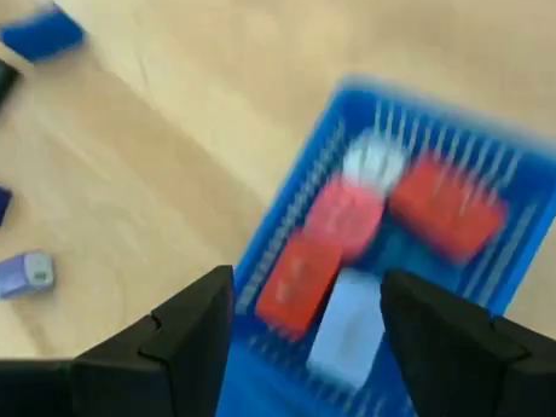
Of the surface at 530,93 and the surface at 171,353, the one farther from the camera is the surface at 530,93.
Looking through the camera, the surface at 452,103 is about 9.5in away.
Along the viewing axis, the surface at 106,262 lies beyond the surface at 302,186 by 3.3in.
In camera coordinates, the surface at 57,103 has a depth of 13.4in.
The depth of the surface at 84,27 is 13.9in.
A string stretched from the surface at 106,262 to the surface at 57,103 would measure 6.3in.
